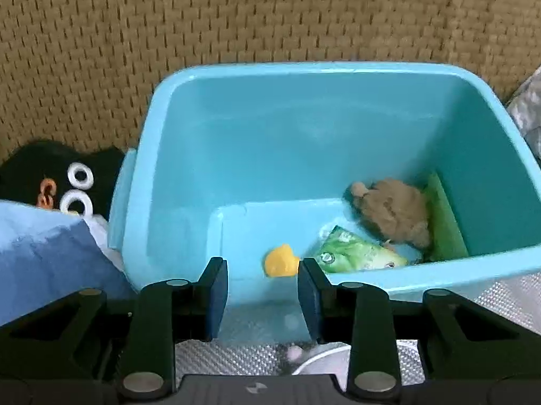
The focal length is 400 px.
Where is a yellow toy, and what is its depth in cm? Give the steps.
Pixel: (281, 261)
Endpoints: (262, 261), (299, 259)
Size in pixels = sqrt((299 - 262)^2 + (261 - 259)^2) = 37 px
Actual size ≈ 3.3 cm
Distance = focal length * actual size / size in pixels = 400 * 3.3 / 37 = 35.7 cm
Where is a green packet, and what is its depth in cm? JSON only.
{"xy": [353, 253], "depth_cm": 30.8}
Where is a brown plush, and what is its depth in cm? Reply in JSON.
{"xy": [396, 210], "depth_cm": 34.4}
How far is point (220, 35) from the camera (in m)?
0.360
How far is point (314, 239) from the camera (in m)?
0.365
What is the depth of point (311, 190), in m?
0.380
